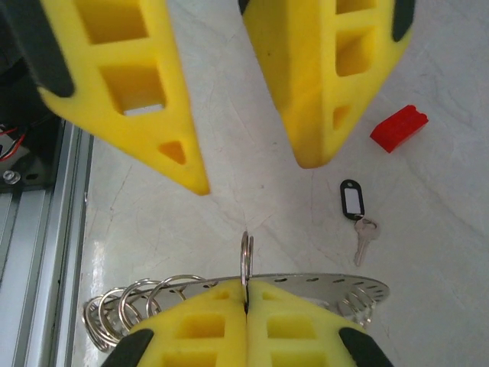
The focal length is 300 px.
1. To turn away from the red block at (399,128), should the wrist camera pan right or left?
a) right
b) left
b)
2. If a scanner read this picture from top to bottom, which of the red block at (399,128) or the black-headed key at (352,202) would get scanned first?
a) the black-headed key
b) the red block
b)
